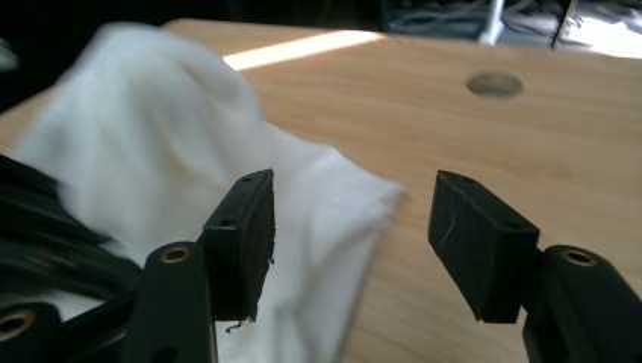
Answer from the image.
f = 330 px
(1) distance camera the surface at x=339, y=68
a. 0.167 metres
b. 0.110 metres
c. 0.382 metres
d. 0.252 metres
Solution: c. 0.382 metres
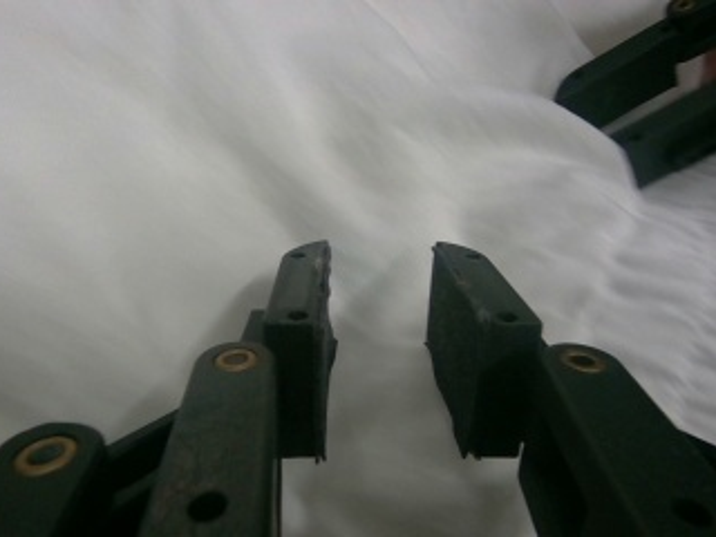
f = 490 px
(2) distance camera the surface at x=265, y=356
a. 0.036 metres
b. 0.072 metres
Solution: b. 0.072 metres
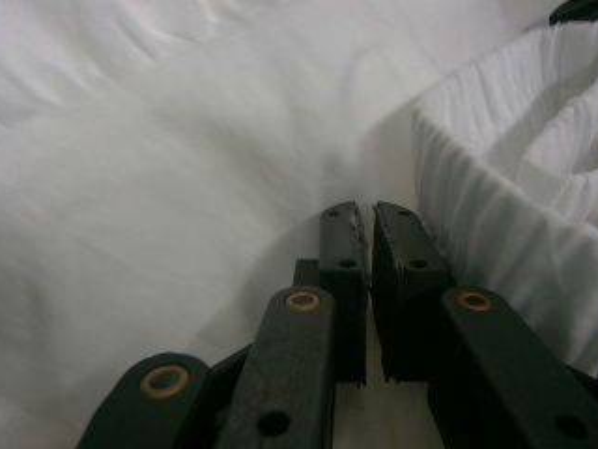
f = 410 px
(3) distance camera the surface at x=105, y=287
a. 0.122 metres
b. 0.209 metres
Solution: a. 0.122 metres
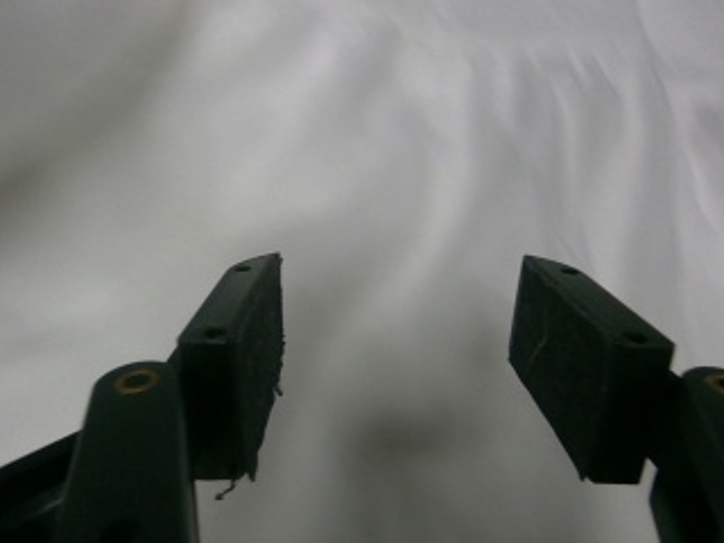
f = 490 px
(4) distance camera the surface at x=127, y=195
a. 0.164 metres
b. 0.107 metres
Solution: a. 0.164 metres
